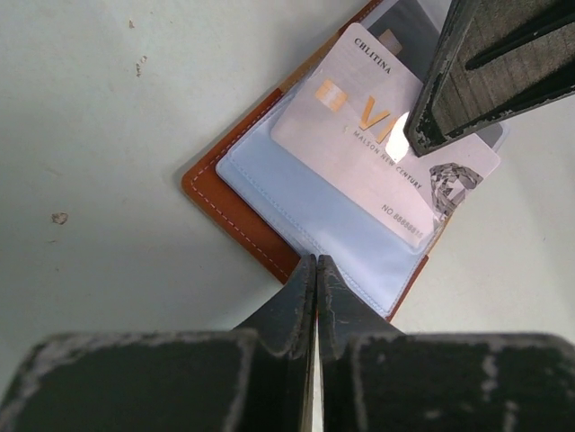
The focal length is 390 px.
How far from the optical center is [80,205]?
0.128 metres

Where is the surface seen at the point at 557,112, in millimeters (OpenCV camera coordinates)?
(186, -71, 248)

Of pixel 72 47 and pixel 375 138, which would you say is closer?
pixel 72 47

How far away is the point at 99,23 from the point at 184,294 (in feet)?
0.318

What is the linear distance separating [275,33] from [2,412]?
16.3 centimetres

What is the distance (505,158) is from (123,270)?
0.210 metres

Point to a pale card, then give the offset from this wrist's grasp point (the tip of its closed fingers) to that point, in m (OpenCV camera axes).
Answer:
[355,126], offset (0.016, -0.054, 0.006)

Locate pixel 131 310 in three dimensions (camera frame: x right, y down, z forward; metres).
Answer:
(-0.050, 0.031, 0.130)

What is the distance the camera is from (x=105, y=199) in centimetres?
13.1

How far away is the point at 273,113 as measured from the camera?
0.154 m

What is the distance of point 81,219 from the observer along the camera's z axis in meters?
0.128

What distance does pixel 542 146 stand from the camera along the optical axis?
0.774 feet

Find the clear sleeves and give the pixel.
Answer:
(315, 211)

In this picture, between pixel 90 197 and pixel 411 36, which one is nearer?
pixel 90 197

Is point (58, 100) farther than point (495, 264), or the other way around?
point (495, 264)

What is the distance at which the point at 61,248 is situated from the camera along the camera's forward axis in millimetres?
125

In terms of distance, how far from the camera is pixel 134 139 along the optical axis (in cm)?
13.7

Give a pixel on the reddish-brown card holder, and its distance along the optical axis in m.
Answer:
[230, 204], 0.145 m

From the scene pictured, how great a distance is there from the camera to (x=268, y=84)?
0.160 meters

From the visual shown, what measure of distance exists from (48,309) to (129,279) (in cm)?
2.3
